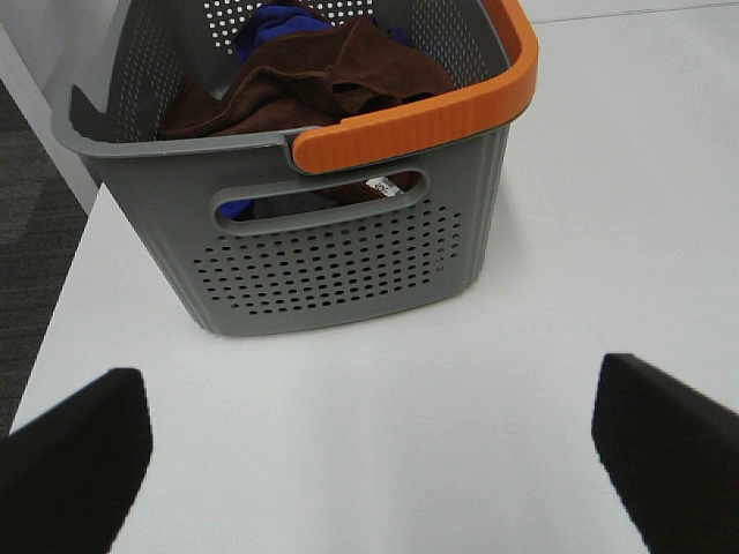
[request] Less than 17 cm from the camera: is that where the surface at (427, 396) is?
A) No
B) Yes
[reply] A)
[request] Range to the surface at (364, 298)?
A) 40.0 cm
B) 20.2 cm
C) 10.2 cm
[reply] A)
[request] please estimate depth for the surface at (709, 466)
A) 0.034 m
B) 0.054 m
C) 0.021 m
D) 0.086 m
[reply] D)
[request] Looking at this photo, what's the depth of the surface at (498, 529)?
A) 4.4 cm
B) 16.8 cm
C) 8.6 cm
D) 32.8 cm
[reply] D)
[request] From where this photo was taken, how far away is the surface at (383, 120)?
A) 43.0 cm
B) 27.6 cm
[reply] B)
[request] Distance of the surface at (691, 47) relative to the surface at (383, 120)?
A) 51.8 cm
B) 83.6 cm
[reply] A)
